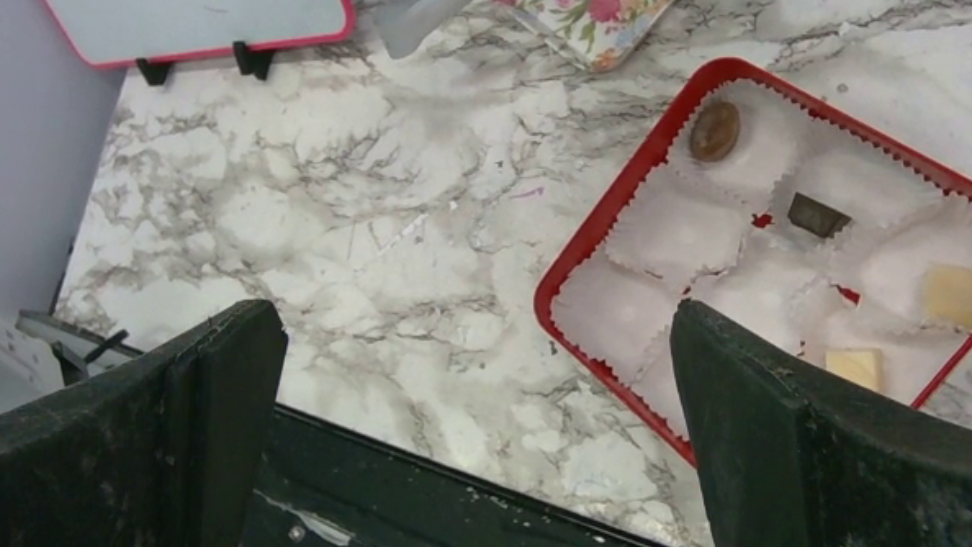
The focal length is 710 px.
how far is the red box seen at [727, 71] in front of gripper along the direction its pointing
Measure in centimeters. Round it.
24
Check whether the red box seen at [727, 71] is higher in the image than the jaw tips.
yes
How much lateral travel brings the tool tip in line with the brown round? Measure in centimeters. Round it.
13 right
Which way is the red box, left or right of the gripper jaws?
right
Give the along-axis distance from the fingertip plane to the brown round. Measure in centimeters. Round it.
23
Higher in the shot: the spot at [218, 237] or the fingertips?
the spot at [218, 237]
